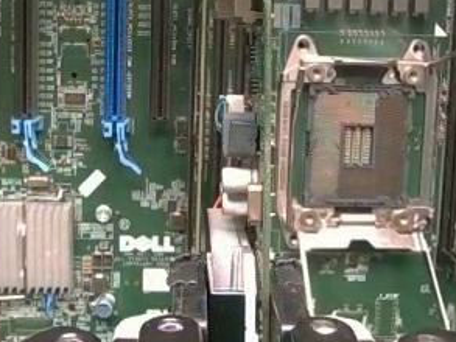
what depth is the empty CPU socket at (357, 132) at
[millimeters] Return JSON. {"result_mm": 294}
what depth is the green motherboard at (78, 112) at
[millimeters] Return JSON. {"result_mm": 287}
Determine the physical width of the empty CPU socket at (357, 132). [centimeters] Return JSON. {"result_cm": 4.9}
